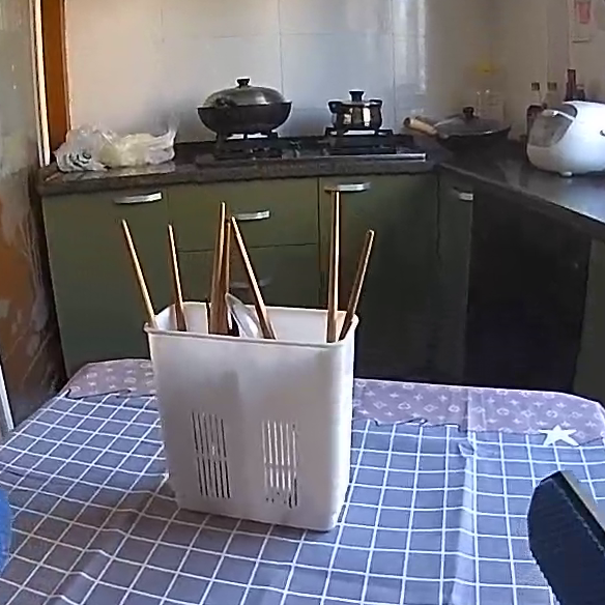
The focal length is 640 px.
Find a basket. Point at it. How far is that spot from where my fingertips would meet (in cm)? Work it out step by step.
Where the fingertips would meet: pixel (266, 485), depth ≈ 12.9 cm
Basket: pixel (257, 418), depth ≈ 43.7 cm
Forward = object depth - fingertip depth = 43.7 - 12.9 = 30.8 cm
Right of the fingertips ≈ -0.4 cm
Down from the fingertips ≈ 3.9 cm
Total distance = sqrt(forward^2 + right^2 + down^2) = sqrt(30.8^2 + (-0.4)^2 + 3.9^2) = 31.0 cm
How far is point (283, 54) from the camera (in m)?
2.310
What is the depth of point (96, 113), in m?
2.313
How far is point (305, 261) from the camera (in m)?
2.036
